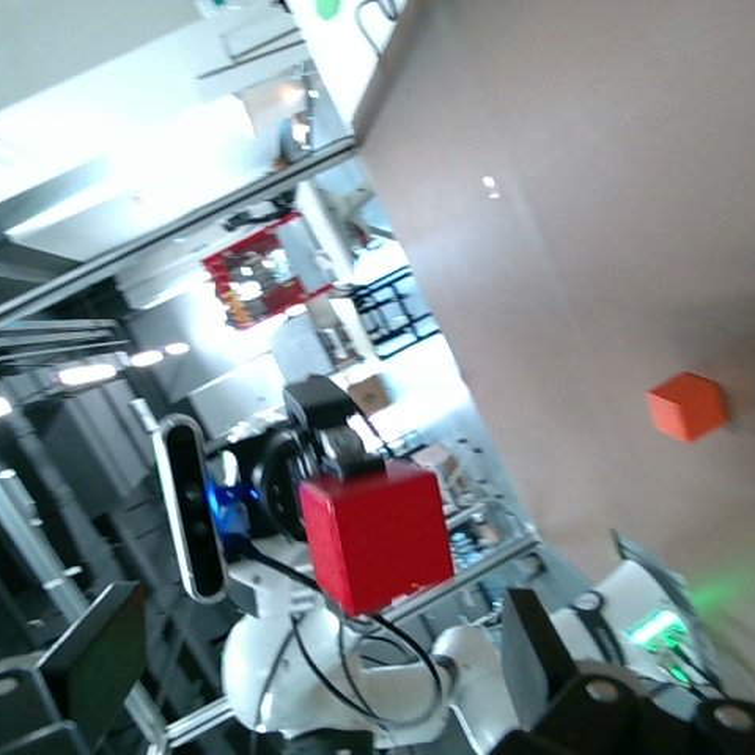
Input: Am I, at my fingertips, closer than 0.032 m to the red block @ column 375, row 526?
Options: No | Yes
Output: No
